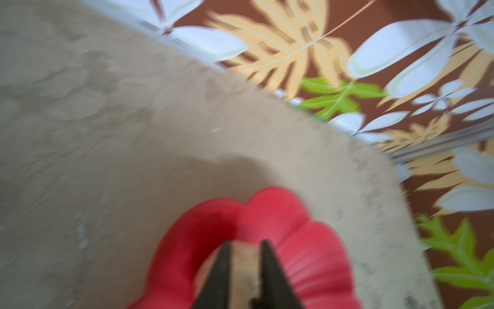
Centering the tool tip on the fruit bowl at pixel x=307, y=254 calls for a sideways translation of 73 millimetres to the right.
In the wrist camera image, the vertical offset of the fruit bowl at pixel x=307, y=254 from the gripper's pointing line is 101 millimetres down.
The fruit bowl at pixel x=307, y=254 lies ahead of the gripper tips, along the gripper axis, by 68 millimetres.
